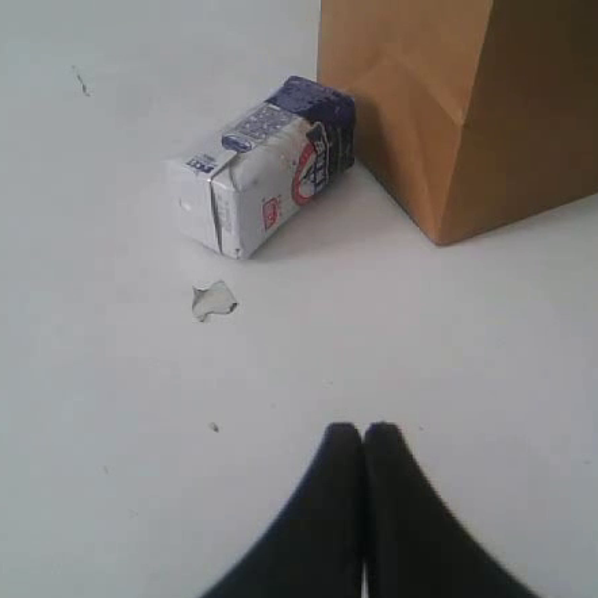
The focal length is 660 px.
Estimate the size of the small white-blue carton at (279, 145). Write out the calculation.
Physical size ≈ 11.0 cm
Endpoints: (183, 230), (340, 92)
Size in pixels = √((340 − 183)² + (230 − 92)²) = 209 px
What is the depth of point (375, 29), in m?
0.33
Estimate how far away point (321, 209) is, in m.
0.36
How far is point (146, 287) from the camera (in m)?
0.31
